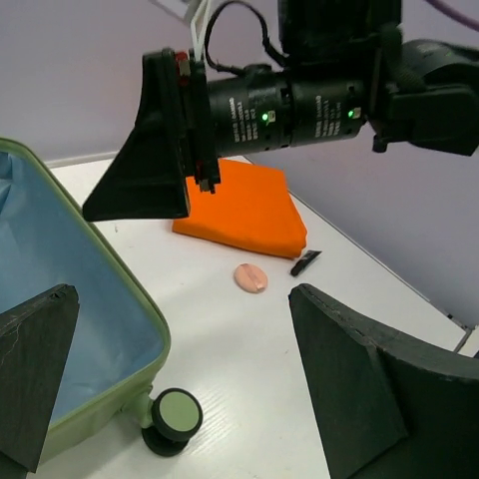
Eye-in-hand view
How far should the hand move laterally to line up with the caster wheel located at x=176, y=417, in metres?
left 0.017 metres
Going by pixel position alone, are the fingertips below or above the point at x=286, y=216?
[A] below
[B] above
[A]
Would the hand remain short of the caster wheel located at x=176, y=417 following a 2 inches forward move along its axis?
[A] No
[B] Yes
[A]
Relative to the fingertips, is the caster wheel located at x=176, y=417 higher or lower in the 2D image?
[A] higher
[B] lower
[B]
